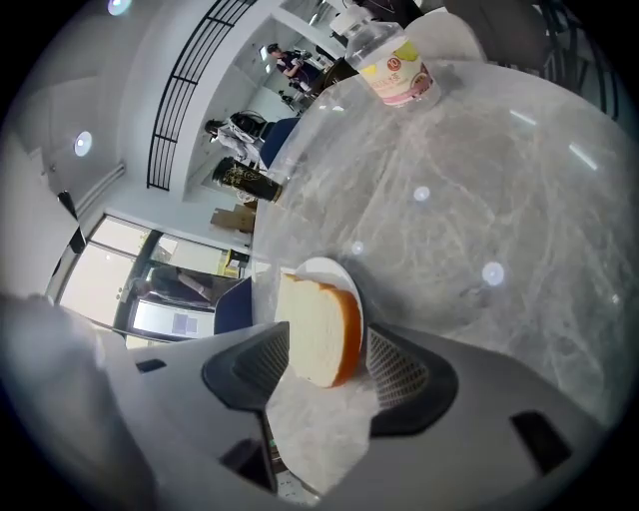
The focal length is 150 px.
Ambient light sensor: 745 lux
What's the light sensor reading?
745 lux
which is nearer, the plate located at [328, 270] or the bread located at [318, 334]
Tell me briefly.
the bread
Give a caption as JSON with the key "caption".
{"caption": "A gripper around a slice of bread at a marbled table"}
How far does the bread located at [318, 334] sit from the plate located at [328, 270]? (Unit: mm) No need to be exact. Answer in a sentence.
They're about 69 mm apart.
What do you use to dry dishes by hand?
A dish towel
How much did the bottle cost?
I can't tell the bottle's price from a photo.
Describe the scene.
A gripper is positioned around a slice of bread at a white plate on a grey marbled table. A clear bottle with a colourful label also stands on the table. Behind it is a bright indoor space with people, chairs and a lit screen.
